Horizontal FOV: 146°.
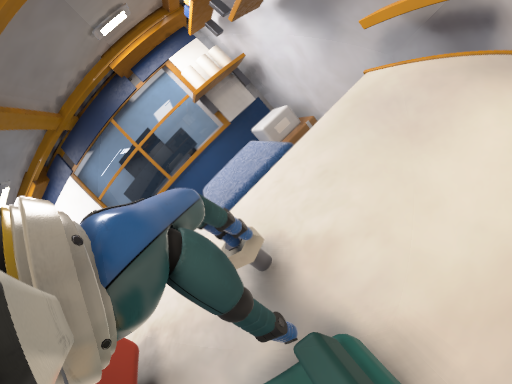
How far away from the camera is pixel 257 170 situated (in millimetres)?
858

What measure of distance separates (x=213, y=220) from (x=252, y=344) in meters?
0.135

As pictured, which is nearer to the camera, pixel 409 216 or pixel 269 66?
pixel 409 216

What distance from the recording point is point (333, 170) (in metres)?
0.278

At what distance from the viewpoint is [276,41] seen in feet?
4.418

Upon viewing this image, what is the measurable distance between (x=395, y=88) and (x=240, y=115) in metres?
2.204

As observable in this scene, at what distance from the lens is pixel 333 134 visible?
35.1cm

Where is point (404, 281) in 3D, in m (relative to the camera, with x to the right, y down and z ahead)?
(0.113, 0.068, 0.114)

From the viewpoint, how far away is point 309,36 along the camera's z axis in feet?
3.507

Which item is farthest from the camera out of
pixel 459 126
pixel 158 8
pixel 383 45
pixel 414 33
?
pixel 158 8

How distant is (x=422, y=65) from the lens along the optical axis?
0.272m

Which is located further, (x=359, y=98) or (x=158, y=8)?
(x=158, y=8)

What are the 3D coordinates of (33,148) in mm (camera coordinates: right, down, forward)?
(-2474, -484, 1201)

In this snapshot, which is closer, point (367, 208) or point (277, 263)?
point (367, 208)

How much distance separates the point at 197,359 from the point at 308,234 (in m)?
0.214

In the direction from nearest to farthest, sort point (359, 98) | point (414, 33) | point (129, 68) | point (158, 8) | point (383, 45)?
point (359, 98)
point (414, 33)
point (383, 45)
point (158, 8)
point (129, 68)

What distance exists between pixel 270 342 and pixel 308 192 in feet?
0.668

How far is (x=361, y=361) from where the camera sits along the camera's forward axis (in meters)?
0.064

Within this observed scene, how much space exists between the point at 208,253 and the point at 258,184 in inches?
13.74

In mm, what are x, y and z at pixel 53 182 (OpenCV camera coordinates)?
(-2622, -123, 1660)

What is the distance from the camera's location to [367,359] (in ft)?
0.210

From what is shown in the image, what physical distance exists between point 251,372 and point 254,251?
12.9 centimetres

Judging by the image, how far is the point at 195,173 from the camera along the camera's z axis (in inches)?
91.95
